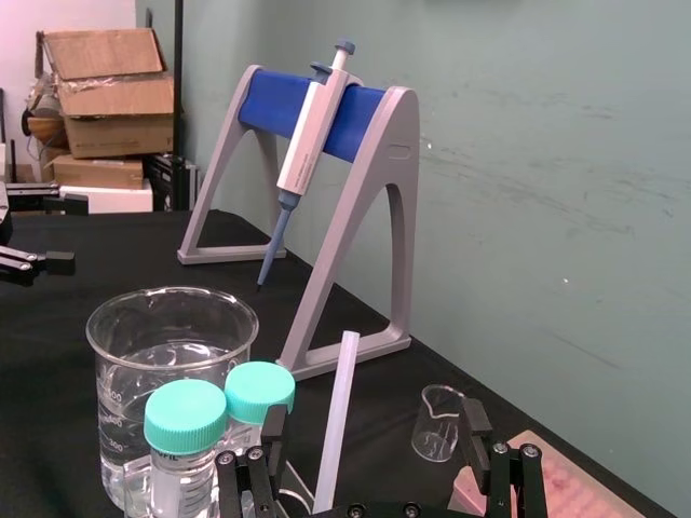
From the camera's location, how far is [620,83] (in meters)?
0.552

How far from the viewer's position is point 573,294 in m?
0.628

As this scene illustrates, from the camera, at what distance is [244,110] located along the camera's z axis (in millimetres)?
550

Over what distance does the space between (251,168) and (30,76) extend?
1.616 meters

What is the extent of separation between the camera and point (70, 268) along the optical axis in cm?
33.5

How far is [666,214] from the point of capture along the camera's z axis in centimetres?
52.9

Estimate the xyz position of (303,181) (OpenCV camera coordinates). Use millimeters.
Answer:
(-44, -81, 410)

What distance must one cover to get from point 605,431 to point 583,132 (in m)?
0.433

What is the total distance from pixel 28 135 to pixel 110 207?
0.926m

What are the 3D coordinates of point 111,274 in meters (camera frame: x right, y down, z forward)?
(-0.305, 0.011, 0.541)

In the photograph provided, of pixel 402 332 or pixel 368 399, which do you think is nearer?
pixel 368 399

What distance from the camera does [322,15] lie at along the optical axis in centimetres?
101.4

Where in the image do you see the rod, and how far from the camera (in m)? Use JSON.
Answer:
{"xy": [338, 411], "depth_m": 0.167}

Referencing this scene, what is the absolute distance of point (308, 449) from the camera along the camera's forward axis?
336mm

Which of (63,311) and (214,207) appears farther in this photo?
(214,207)

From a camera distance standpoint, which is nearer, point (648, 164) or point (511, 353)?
point (648, 164)

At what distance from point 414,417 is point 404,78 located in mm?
680

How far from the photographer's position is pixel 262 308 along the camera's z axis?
1.736 ft
